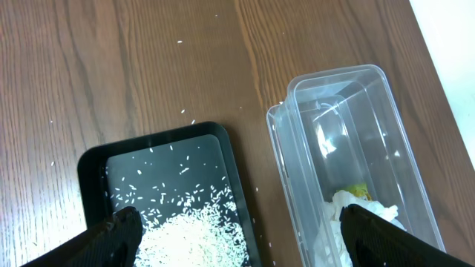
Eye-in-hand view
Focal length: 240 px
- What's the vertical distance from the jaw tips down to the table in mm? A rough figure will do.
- 253 mm.
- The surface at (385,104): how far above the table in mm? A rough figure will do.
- 92 mm.
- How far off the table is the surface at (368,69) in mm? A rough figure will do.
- 105 mm.
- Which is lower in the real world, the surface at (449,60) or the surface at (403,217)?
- The surface at (449,60).
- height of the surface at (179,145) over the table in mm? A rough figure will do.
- 0 mm.
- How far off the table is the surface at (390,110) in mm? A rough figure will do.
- 97 mm.
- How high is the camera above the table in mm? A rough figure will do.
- 352 mm.
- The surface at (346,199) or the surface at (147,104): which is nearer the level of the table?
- The surface at (147,104).
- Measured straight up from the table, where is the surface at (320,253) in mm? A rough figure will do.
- 20 mm.
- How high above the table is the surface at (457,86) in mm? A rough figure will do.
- 23 mm.
